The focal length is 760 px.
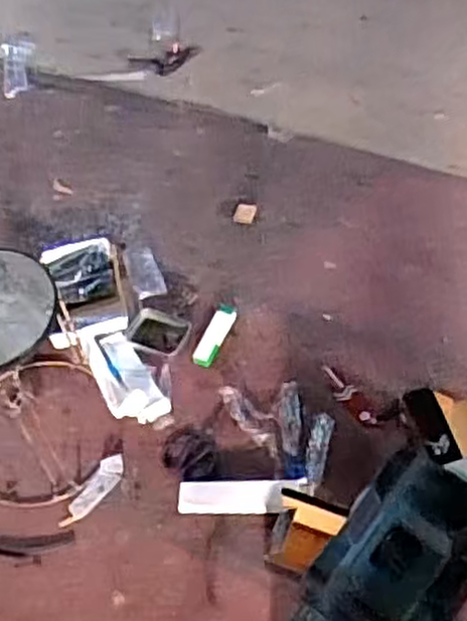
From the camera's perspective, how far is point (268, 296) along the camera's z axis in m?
2.01

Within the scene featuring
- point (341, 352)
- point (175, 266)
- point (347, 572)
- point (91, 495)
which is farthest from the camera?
point (175, 266)

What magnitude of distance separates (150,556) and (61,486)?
10.69 inches

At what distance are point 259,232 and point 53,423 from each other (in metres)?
0.81

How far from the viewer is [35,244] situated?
223.2cm

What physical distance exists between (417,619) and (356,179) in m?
2.12

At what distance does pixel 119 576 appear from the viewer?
5.015 feet

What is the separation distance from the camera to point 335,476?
1628 mm

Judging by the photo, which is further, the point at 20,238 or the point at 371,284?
the point at 20,238

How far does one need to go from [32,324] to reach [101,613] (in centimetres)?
59.5

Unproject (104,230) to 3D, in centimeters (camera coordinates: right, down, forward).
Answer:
(-38.5, -23.7, 225.4)

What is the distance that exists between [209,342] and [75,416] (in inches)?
14.77

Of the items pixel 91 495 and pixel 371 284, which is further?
pixel 371 284

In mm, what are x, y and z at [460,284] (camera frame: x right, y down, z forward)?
(596, -67, 2017)

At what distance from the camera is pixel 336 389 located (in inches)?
70.41

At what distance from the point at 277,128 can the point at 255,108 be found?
0.15m

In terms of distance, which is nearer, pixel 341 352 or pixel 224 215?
pixel 341 352

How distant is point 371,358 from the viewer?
185.8cm

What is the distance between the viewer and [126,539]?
157.5cm

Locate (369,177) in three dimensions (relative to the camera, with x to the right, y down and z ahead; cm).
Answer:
(41.1, -40.2, 232.0)

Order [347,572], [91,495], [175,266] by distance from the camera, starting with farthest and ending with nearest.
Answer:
[175,266]
[91,495]
[347,572]

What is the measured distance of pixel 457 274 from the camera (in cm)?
204.3

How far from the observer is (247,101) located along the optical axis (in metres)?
2.70
